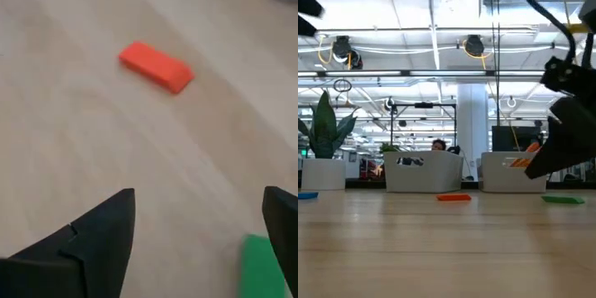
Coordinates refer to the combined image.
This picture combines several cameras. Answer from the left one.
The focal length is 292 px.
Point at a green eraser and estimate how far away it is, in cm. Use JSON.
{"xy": [264, 273], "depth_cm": 12.9}
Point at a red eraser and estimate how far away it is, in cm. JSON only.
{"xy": [156, 65], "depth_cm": 18.6}
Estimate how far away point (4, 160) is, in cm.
14.8
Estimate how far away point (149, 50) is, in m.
0.193
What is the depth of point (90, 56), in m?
0.196
